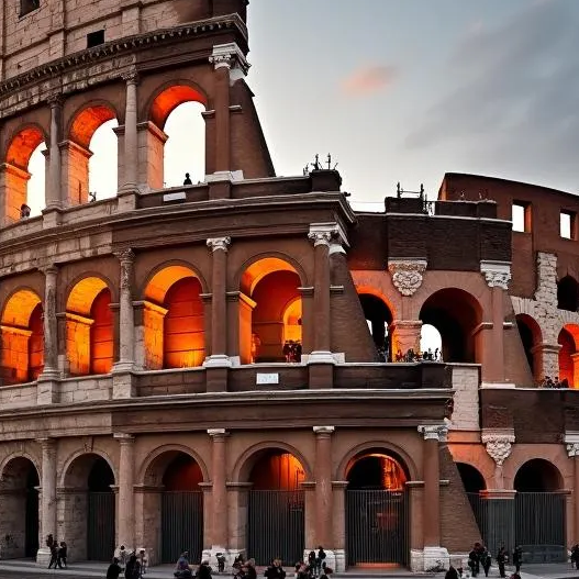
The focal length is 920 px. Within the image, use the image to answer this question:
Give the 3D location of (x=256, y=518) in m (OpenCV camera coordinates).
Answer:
(-1.08, 7.48, 29.70)

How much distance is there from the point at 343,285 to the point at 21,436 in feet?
43.6

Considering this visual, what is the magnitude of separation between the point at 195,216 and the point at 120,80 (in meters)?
6.48

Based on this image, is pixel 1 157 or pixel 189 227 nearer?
pixel 189 227

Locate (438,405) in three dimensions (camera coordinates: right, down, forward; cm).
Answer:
(468, 366, 2882)

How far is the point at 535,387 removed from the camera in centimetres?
3665

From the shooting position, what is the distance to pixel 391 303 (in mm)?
34905

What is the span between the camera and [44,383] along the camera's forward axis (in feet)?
108

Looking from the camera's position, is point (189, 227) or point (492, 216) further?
point (492, 216)

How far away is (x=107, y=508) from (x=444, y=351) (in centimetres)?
1634

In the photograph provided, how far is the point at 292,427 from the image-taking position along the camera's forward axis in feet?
95.3

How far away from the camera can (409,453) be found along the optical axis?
95.3 feet

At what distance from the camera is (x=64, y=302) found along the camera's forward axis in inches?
1323

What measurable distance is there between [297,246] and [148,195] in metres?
5.78

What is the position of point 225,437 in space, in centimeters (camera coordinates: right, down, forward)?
(-206, 480, 2946)

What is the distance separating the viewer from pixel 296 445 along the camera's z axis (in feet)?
95.7

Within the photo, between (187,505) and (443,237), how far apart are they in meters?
14.1

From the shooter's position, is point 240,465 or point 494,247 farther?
point 494,247

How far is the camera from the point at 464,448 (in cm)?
3520

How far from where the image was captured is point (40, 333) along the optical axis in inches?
1455

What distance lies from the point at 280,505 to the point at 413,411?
5341mm
